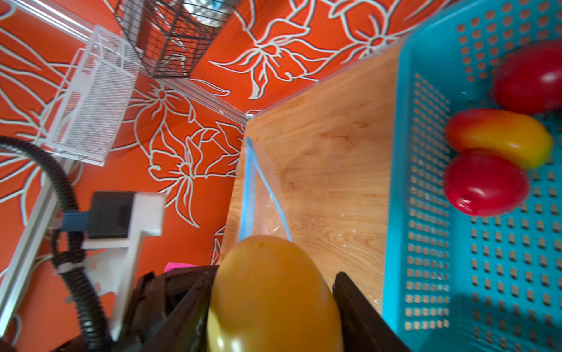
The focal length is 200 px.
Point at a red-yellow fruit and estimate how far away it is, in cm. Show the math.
Pixel: (498, 137)
Endpoints: (495, 151), (505, 110)
Size in the image = sqrt((505 - 495)^2 + (151 - 110)^2) = 42 px
True size ≈ 4.0 cm
Distance = focal length * true size / size in the image = 200 * 4.0 / 42 = 19.0 cm
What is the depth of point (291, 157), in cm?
50.1
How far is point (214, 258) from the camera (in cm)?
68.4
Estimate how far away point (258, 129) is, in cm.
67.3
